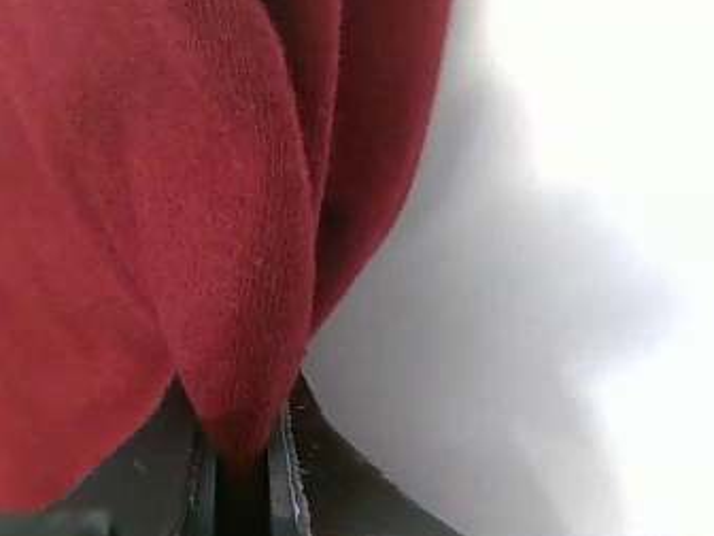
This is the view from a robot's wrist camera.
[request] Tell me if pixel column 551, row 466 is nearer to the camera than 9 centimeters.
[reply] nope
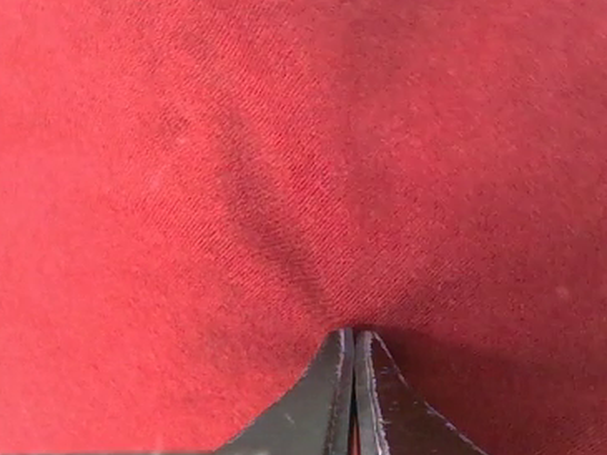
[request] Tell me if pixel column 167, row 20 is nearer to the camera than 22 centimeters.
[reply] yep
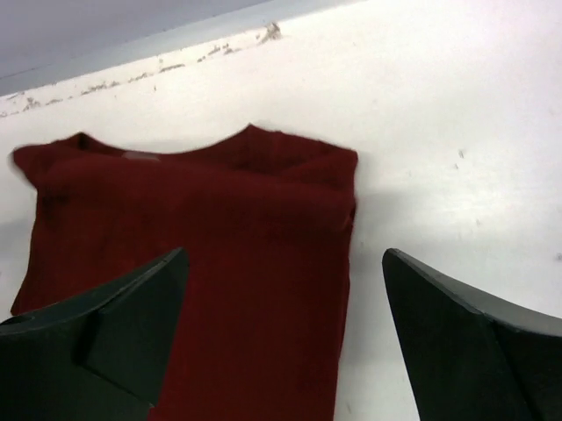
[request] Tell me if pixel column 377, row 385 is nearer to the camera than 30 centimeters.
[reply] yep
